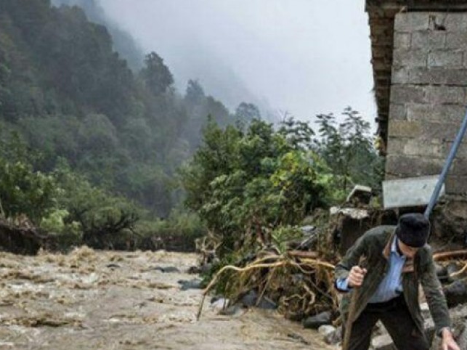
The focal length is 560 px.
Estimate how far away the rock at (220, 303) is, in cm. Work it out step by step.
Edge pixels: (211, 303), (228, 303)
Real size ≈ 29.8 cm
Apparent size = 228 − 211 = 17 px
Depth = focal length × real size ÷ apparent size = 560 × 29.8 ÷ 17 = 981.6 cm
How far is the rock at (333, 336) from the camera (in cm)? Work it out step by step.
Edge pixels: (324, 340), (341, 328)
Real size ≈ 27.5 cm
Apparent size = √((341 − 324)² + (340 − 328)²) = 21 px
Depth = focal length × real size ÷ apparent size = 560 × 27.5 ÷ 21 = 733.3 cm
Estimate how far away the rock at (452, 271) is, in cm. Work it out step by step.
Edge pixels: (451, 262), (451, 281)
Real size ≈ 21.5 cm
Apparent size = 281 − 262 = 19 px
Depth = focal length × real size ÷ apparent size = 560 × 21.5 ÷ 19 = 633.7 cm
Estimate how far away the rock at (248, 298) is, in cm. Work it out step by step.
Edge pixels: (248, 290), (248, 307)
Real size ≈ 27.3 cm
Apparent size = 307 − 290 = 17 px
Depth = focal length × real size ÷ apparent size = 560 × 27.3 ÷ 17 = 899.3 cm
